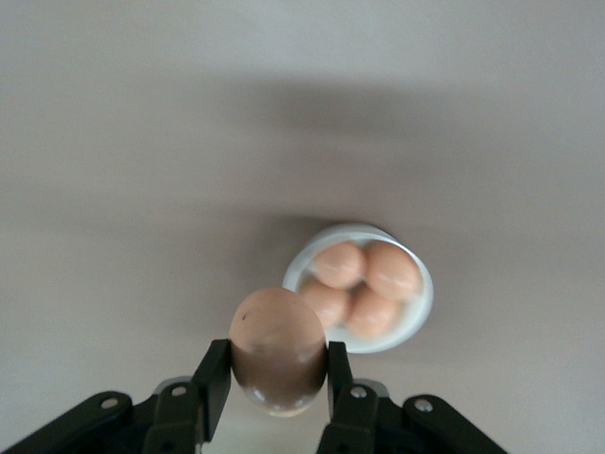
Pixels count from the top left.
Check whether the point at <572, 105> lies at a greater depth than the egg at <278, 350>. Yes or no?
Yes
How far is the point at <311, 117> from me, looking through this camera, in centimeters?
Approx. 29.1 cm
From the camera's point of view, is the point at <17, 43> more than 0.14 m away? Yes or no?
Yes
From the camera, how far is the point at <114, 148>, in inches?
Approx. 12.1 in
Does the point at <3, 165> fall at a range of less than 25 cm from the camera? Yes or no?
No
